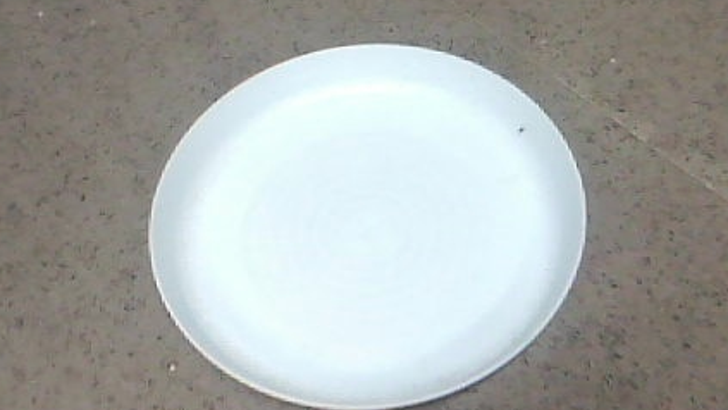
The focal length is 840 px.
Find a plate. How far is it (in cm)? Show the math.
Pixel: (367, 231)
Edges: (150, 227), (584, 227)
Size in pixels = 584 − 150 = 434 px
Physical size ≈ 18.1 cm
Distance from the camera = focal length × physical size ÷ size in pixels = 840 × 18.1 ÷ 434 = 35.0 cm
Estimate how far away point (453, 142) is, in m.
0.386
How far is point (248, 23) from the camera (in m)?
0.437
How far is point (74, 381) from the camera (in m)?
0.352
